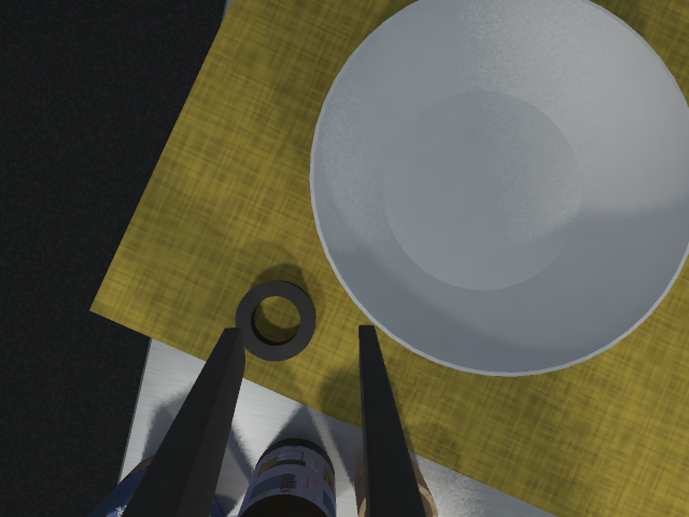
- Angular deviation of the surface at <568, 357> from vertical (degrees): 18 degrees
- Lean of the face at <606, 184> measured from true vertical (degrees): 54 degrees
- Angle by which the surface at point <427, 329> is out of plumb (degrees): 43 degrees
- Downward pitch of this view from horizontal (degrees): 88 degrees
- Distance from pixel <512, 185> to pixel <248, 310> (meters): 0.196m
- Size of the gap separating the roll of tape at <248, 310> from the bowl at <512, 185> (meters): 0.036m
